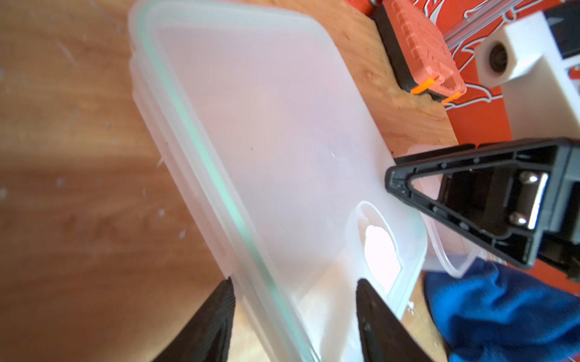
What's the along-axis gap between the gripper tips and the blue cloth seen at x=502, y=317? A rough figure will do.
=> 3 in
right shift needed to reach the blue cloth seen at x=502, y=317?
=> Yep
